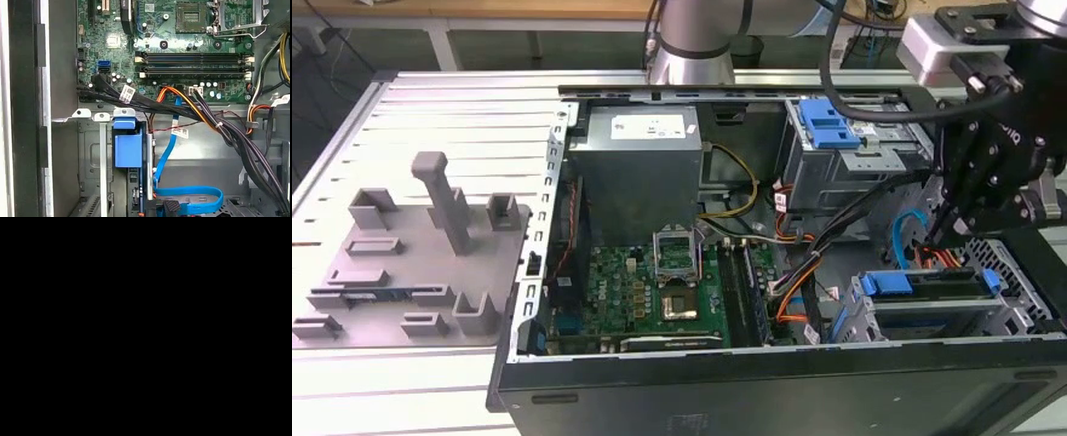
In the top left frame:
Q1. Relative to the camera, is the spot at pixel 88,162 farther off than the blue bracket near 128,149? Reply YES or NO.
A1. YES.

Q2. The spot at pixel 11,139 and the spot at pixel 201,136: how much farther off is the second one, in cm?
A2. 17.7cm.

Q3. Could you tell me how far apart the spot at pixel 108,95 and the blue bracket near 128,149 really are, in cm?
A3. 10.3cm.

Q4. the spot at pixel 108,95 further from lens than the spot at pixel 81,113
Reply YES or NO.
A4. YES.

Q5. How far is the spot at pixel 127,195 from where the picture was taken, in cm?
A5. 19.1cm.

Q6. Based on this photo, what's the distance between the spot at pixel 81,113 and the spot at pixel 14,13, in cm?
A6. 8.6cm.

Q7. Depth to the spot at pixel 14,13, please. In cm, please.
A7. 16.9cm.

